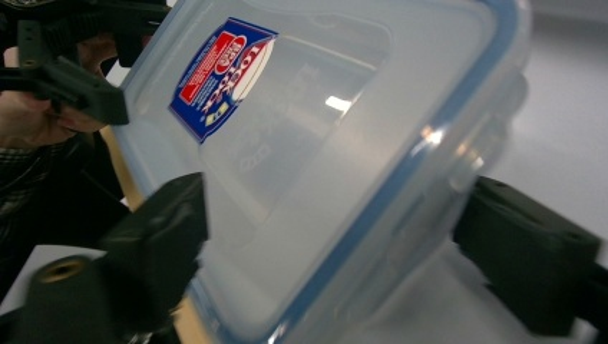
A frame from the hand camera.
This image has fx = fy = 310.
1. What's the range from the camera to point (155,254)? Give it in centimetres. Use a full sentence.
Point (155,254) has a depth from the camera of 6.4 cm.
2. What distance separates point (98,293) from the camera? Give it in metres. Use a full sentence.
The distance from the camera to point (98,293) is 0.054 m.
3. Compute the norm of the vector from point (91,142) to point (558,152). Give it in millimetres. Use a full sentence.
The real-world distance between point (91,142) and point (558,152) is approximately 426 mm.
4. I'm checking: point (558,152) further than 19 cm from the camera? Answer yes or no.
No.
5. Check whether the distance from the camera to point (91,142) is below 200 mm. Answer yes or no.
No.
